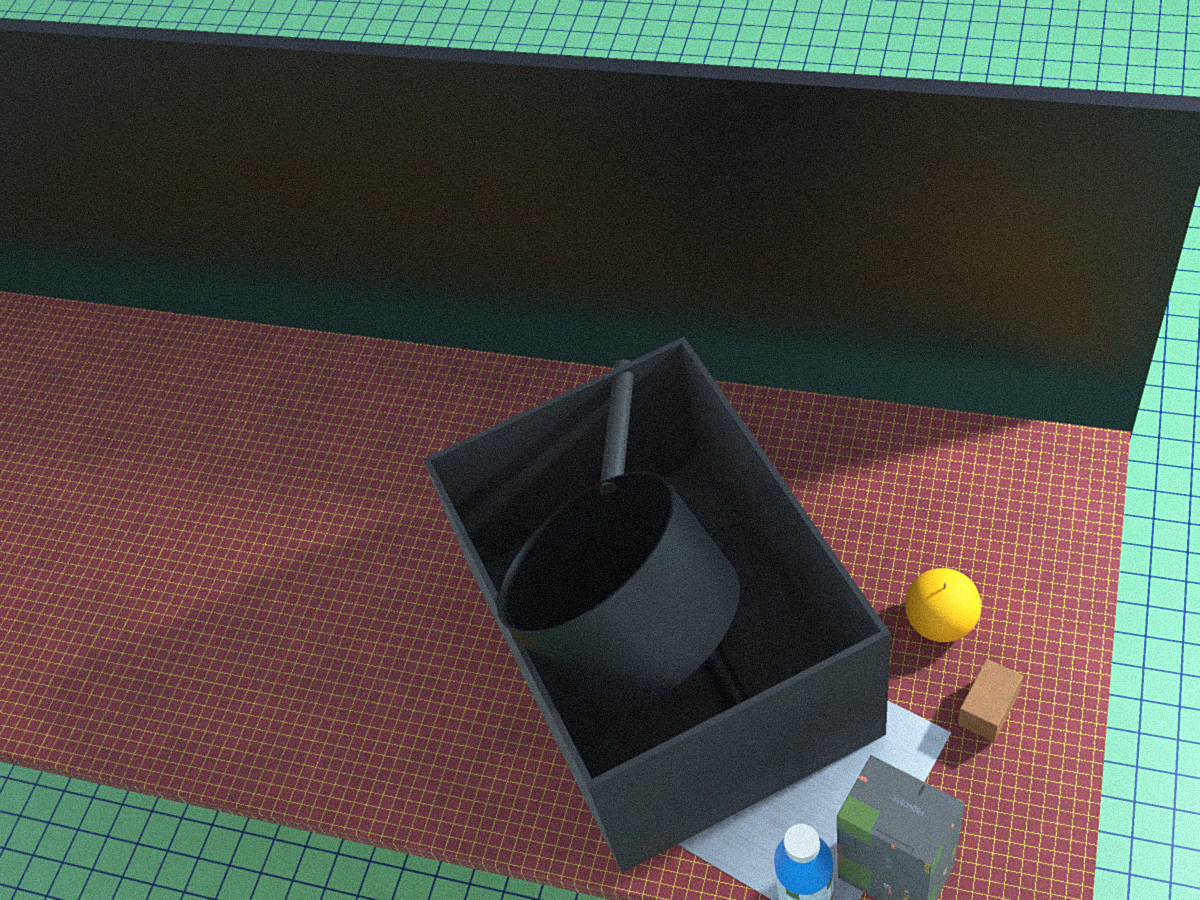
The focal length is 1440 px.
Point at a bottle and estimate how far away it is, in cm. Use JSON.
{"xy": [804, 866], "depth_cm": 125.0}
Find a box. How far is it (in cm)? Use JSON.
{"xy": [990, 700], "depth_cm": 142.0}
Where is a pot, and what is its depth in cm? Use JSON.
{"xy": [597, 561], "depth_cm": 143.8}
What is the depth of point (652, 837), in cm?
138.0
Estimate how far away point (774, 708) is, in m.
1.28
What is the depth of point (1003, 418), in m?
1.65
